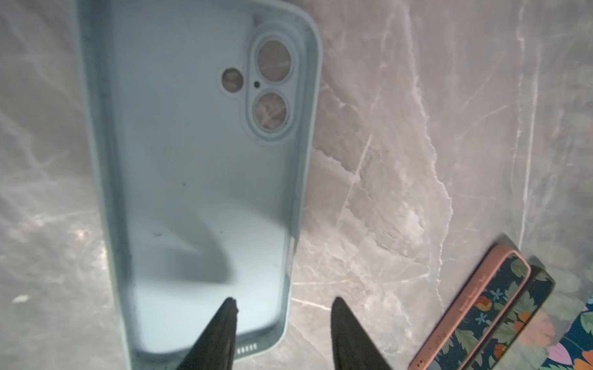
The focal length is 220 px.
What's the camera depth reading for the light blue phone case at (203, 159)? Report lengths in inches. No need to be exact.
3
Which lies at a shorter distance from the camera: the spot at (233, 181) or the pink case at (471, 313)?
spot at (233, 181)
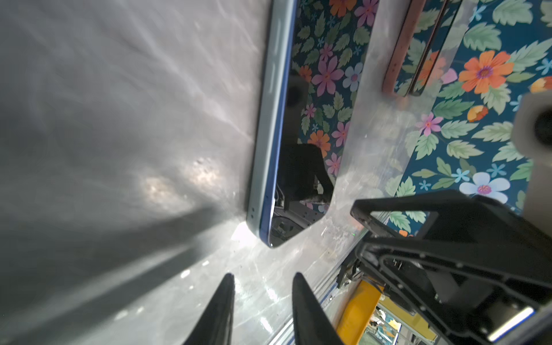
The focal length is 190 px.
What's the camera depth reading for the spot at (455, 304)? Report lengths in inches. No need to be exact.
4
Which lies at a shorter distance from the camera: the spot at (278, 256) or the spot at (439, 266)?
spot at (439, 266)
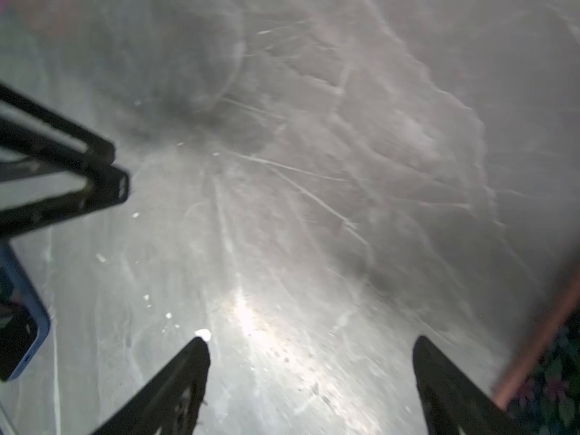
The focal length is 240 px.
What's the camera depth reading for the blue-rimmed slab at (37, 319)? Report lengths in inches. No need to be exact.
10
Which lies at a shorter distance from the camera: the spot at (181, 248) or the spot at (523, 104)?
spot at (523, 104)
